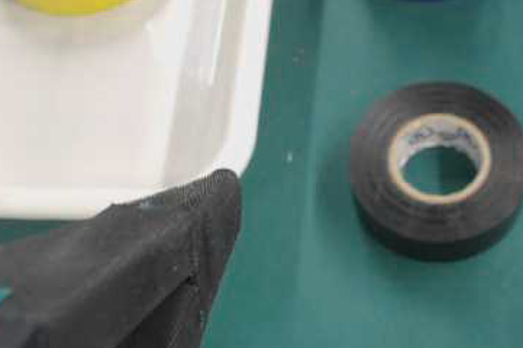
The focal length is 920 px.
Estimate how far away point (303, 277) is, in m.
0.33
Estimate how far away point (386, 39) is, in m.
0.38
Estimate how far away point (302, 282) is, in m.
0.33
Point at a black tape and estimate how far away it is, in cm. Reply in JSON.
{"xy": [428, 231], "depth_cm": 32.0}
